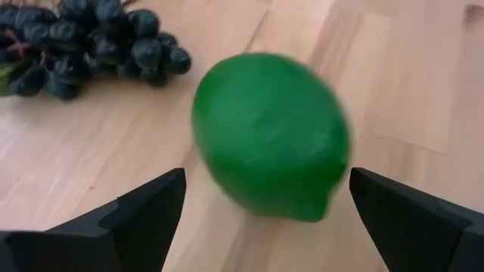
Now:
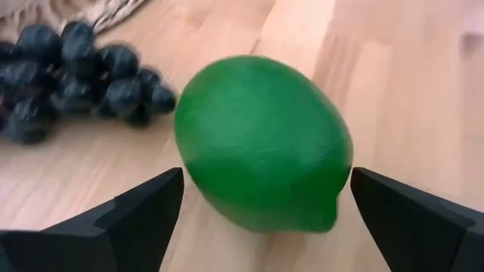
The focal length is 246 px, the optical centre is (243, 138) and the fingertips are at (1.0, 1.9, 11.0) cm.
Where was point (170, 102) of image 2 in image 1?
[186, 62]
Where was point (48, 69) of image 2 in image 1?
[84, 30]
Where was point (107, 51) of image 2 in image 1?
[132, 15]
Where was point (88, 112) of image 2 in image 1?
[115, 70]
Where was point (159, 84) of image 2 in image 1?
[177, 46]
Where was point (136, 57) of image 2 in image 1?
[158, 20]
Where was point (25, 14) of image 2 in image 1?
out of view
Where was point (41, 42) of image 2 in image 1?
[79, 4]
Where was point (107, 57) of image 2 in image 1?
[132, 20]
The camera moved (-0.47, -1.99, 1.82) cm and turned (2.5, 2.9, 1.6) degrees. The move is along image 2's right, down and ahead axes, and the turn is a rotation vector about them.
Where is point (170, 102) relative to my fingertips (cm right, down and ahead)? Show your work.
Match in image 1: (186, 62)
Lens distortion: small
With the camera's turn undone = (186, 62) rotated by (-2.5, -2.9, -1.6) degrees = (172, 74)
Disparity in y = 74 − 102 = -28 px
Pixels from centre = 74 − 138 = -64 px
Depth = (focal length × move down − pixels from centre × move ahead) / disparity = (246 × (-1.99) − (-64) × 1.82) / (-28) = (-489.54 − (-116.48)) / (-28) = -373.06 / (-28) = 13.3 cm
Right of the camera = (x − centre x) × depth / focal length = (170 − 243) × 13.3 / 246 = -3.9 cm
Down from the camera = (y − centre y) × depth / focal length = (102 − 138) × 13.3 / 246 = -1.9 cm
From the fingertips = (right, down, depth) − fingertips = (-3.9, -1.9, 13.3) − (1.0, 1.9, 11.0) = (-4.9, -3.8, 2.3) cm
Between the fingers? no
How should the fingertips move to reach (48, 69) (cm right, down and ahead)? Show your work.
Match in image 1: (84, 30)
Lens distortion: small
With the camera's turn undone = (84, 30) rotated by (-2.5, -2.9, -1.6) degrees = (66, 44)
Disparity in y = 44 − 69 = -25 px
Pixels from centre = 44 − 138 = -94 px
Depth = (focal length × move down − pixels from centre × move ahead) / disparity = (246 × (-1.99) − (-94) × 1.82) / (-25) = (-489.54 − (-171.08)) / (-25) = -318.46 / (-25) = 12.7 cm
Right of the camera ≈ -10.2 cm
Down from the camera ≈ -3.6 cm
From the fingertips = (right, down, depth) − fingertips = (-10.2, -3.6, 12.7) − (1.0, 1.9, 11.0) = (-11.2, -5.5, 1.7) cm
Between the fingers? no
